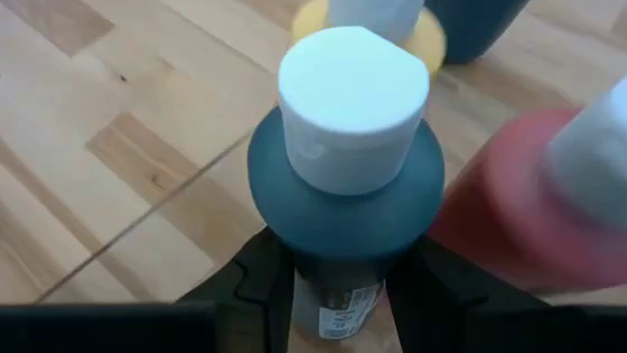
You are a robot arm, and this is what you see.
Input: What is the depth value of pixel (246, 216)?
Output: 9.1 inches.
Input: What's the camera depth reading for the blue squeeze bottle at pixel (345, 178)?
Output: 2.7 inches.
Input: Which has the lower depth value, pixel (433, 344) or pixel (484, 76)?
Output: Pixel (433, 344).
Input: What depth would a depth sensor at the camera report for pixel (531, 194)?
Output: 3.5 inches.
